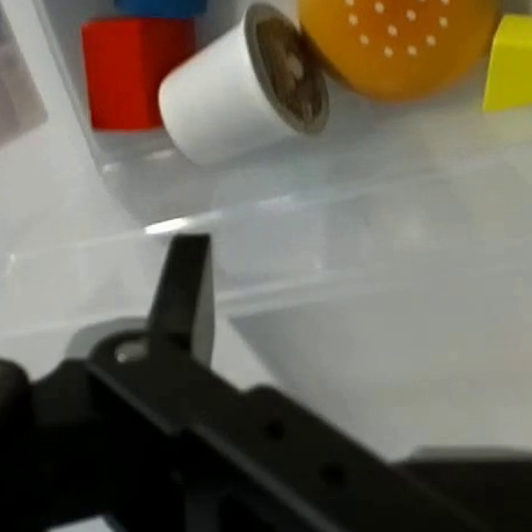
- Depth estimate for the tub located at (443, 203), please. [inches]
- 12.8 in
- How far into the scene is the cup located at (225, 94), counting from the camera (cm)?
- 28.7 cm
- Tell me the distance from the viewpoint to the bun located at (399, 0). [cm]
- 27.5 cm
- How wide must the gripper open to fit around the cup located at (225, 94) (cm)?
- 4.1 cm
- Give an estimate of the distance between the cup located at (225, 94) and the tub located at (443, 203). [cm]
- 9.8 cm
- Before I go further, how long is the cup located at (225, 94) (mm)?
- 60 mm
